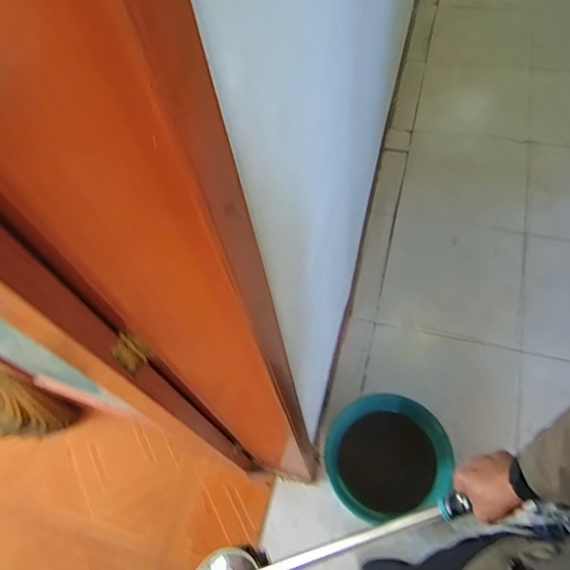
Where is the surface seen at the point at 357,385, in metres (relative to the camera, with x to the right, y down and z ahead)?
(0.241, 0.334, 1.543)

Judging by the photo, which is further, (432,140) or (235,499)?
(432,140)

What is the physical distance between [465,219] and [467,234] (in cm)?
7.4

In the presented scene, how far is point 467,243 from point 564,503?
142.0cm

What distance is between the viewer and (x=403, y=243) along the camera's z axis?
1.811 metres

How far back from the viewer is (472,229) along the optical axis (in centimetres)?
182.3

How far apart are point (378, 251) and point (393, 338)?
14.25 inches

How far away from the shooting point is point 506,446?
4.771 feet

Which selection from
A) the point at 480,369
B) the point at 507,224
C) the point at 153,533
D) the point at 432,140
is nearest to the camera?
the point at 153,533

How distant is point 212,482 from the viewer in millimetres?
1448

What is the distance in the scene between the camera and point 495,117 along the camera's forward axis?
204.1 centimetres

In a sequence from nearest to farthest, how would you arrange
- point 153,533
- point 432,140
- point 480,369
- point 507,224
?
point 153,533
point 480,369
point 507,224
point 432,140

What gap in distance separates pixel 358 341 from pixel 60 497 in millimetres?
1097

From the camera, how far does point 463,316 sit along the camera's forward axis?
1717 millimetres

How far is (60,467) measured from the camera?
1.520m

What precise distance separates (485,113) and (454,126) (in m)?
0.146

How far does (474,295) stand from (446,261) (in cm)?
16.3

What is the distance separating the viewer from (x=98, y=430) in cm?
154.1

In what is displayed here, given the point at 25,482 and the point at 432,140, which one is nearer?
the point at 25,482

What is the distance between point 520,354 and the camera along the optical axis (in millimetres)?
1581

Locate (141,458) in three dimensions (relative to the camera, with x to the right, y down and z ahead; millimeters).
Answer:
(-463, 562, 1498)

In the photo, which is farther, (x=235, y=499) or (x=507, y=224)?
(x=507, y=224)

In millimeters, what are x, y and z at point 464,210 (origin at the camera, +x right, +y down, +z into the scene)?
(726, -301, 1874)
